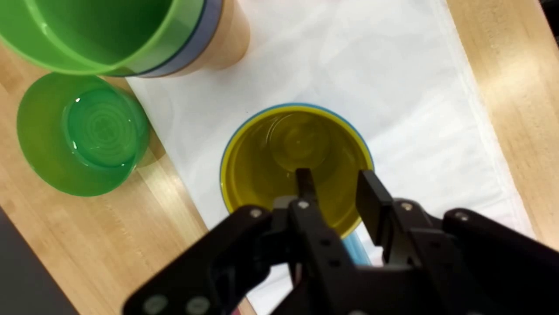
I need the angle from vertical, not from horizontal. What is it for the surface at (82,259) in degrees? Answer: 90
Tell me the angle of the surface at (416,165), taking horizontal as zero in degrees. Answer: 1
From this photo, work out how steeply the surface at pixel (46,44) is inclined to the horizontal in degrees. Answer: 79
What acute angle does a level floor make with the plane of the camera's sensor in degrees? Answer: 12
